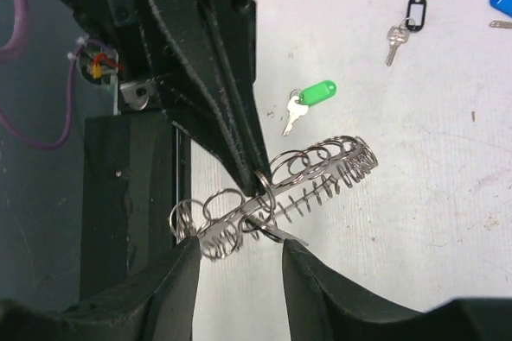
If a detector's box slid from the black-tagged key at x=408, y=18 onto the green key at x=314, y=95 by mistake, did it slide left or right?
Left.
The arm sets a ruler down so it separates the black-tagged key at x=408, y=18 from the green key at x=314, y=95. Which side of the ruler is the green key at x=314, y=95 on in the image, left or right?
Left.
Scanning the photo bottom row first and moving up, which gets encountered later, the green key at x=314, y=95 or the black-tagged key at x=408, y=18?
The black-tagged key.
